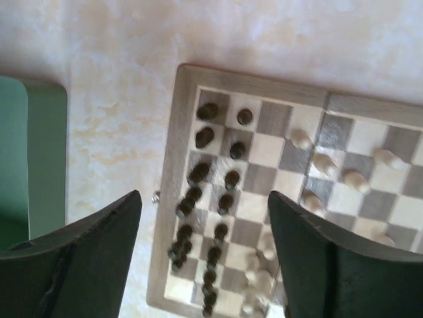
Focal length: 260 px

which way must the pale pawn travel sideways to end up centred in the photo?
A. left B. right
A. left
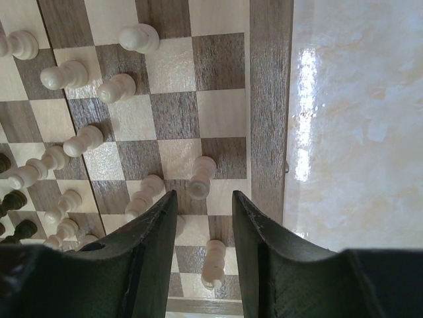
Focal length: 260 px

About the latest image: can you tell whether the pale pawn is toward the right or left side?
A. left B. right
A. left
